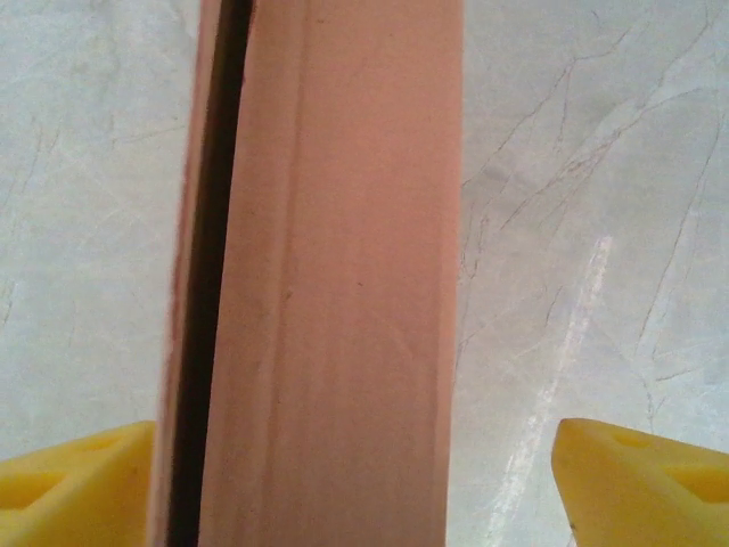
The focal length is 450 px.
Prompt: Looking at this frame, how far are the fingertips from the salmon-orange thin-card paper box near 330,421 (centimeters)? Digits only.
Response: 2.5

